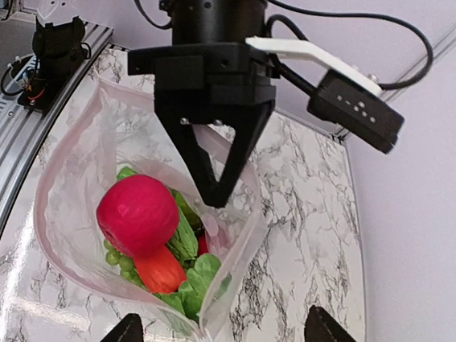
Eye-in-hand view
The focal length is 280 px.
lateral correction for the bright red apple	Left.
measured fingertip distance to the red pepper	16.3 cm.
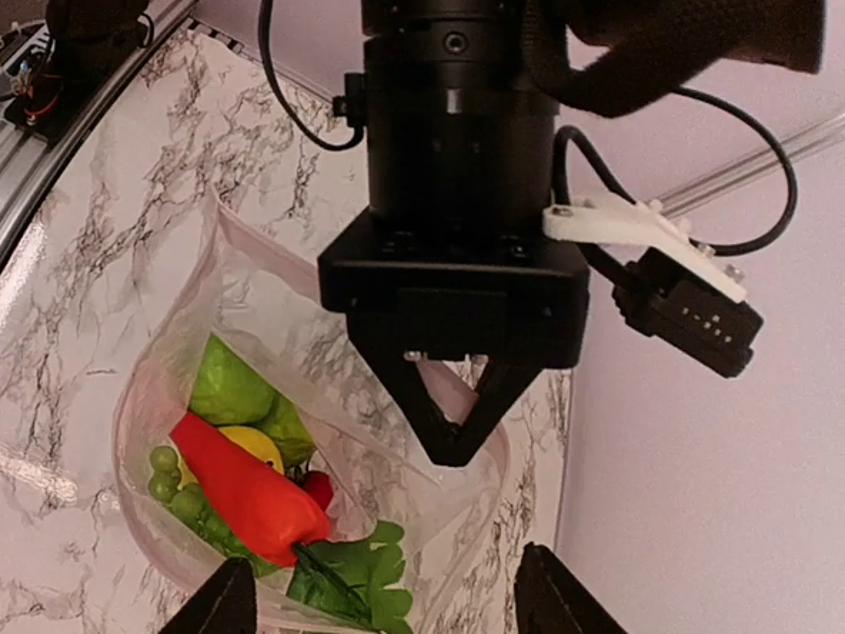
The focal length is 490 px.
lateral correction for the green apple located at <229, 384>	Left.
measured fingertip distance to the red pepper located at <246, 486>	17.3 cm.
